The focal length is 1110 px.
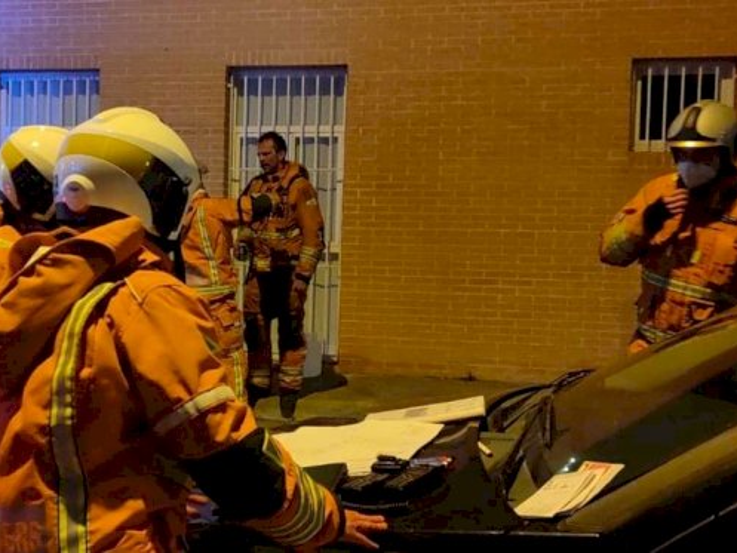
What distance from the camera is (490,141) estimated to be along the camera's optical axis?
876 centimetres

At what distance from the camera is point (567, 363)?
8.79m

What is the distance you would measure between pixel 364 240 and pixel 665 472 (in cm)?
697

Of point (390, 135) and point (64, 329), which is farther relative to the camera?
point (390, 135)

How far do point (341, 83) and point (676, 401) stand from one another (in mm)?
6662

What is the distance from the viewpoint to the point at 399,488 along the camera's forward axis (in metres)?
2.40

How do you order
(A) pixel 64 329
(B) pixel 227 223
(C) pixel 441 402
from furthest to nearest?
(B) pixel 227 223 > (C) pixel 441 402 > (A) pixel 64 329

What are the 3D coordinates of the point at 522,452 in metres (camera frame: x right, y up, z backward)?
(0.39, -0.44, -2.80)

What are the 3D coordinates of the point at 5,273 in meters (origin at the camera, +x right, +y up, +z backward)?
(-0.85, 0.01, -2.57)

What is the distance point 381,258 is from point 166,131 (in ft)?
22.3

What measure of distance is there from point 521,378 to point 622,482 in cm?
663

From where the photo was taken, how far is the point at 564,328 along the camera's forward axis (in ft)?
28.8

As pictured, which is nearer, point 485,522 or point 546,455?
point 485,522

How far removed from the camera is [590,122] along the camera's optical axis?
8.57m

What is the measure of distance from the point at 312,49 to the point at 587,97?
2.25 meters

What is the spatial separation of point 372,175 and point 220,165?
4.35ft

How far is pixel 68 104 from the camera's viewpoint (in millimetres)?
9794

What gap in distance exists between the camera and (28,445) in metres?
2.00

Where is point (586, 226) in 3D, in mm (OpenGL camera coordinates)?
(1695, 392, -8652)

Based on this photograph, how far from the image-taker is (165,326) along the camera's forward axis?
1.98m

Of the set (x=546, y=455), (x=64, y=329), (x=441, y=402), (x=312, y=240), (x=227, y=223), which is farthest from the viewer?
(x=312, y=240)

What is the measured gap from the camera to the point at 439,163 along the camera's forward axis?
886cm
